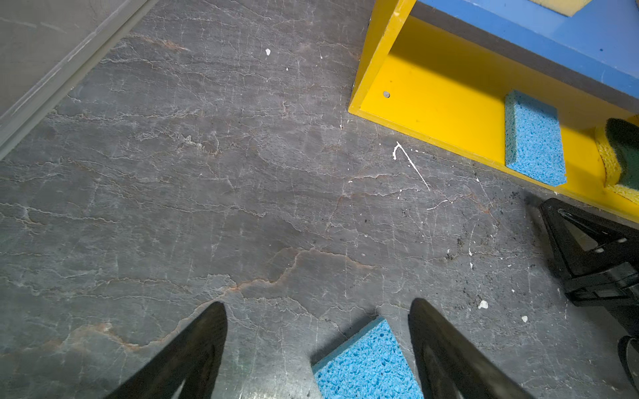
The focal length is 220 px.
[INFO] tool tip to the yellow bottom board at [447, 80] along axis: 28.7 cm
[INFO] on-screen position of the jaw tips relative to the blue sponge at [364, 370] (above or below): above
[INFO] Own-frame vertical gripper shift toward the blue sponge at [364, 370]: down
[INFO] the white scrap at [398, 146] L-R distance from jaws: right 10.4 cm
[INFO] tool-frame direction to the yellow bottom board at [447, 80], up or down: up
